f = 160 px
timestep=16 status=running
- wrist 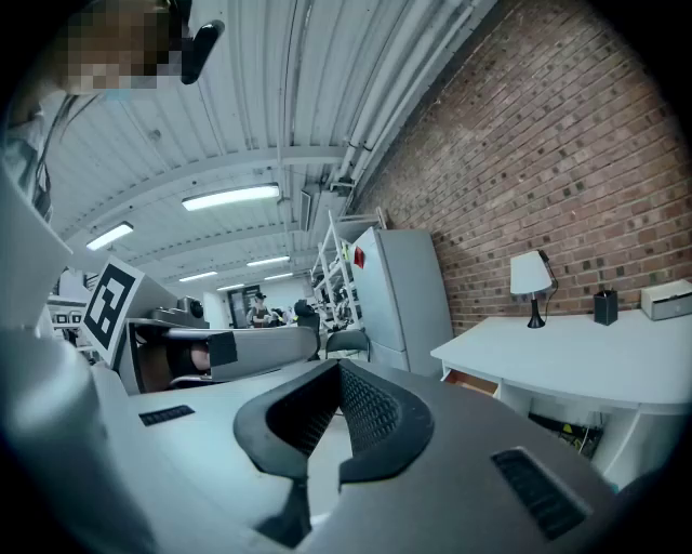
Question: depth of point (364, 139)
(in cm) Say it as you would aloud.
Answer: One hundred thirty-six centimetres.

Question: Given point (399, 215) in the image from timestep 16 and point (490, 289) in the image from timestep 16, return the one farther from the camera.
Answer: Point (399, 215) in the image from timestep 16.

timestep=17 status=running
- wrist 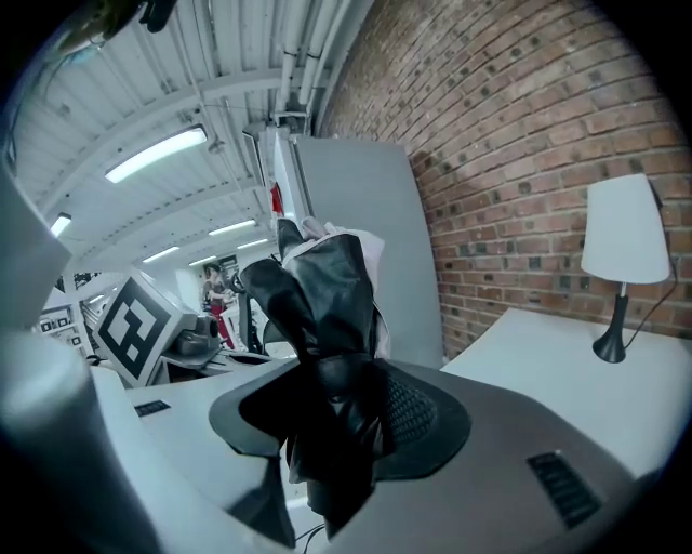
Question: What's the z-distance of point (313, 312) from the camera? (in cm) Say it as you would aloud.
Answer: Nine centimetres.

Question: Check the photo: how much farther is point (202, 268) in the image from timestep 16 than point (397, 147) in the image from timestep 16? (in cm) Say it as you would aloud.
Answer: Two hundred thirty centimetres.

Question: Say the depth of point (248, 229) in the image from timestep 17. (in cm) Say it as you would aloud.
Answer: Three hundred thirty-eight centimetres.

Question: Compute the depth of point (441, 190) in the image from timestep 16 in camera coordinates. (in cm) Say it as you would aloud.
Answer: One hundred six centimetres.

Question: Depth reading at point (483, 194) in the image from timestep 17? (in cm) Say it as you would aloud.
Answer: Forty-three centimetres.

